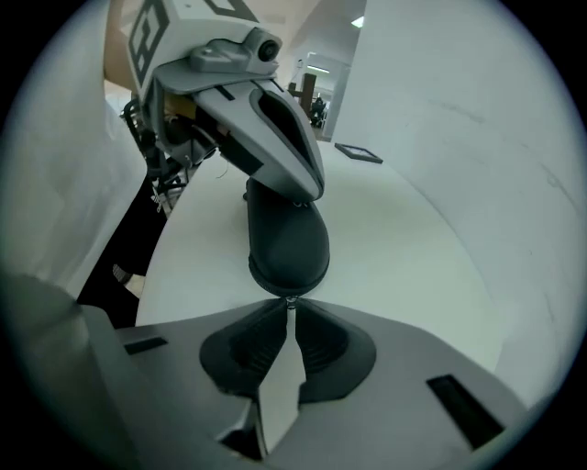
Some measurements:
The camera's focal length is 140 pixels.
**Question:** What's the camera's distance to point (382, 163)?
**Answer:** 428mm

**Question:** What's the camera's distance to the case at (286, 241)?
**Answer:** 100mm

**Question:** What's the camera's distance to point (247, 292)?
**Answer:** 114mm

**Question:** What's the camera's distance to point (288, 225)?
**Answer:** 101mm

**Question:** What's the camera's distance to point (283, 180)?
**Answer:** 90mm

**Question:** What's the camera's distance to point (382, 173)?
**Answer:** 362mm

